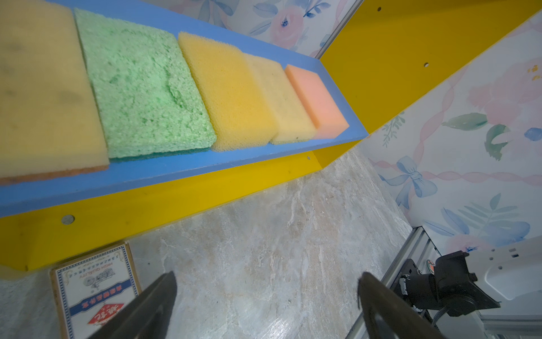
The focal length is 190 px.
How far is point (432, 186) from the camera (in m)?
0.622
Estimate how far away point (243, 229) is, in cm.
30.7
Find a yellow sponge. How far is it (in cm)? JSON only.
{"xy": [241, 117], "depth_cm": 16.9}
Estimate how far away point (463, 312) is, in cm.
34.9
